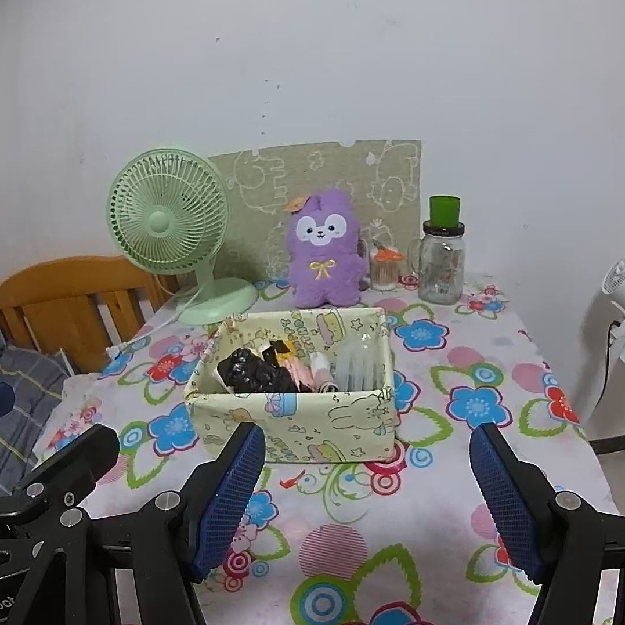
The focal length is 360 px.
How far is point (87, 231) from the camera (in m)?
0.676
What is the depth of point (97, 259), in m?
0.691
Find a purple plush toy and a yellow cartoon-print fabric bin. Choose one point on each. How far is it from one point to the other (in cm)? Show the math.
Purple plush toy: pixel (322, 232), depth ≈ 61.0 cm
Yellow cartoon-print fabric bin: pixel (341, 426), depth ≈ 31.0 cm
Difference across the image ≈ 26.8 cm
Depth difference = 61.0 − 31.0 = 30.0 cm
Total distance = √(difference across the image² + depth difference²) = √(26.8² + 30.0²) = 40.2 cm
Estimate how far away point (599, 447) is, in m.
1.099
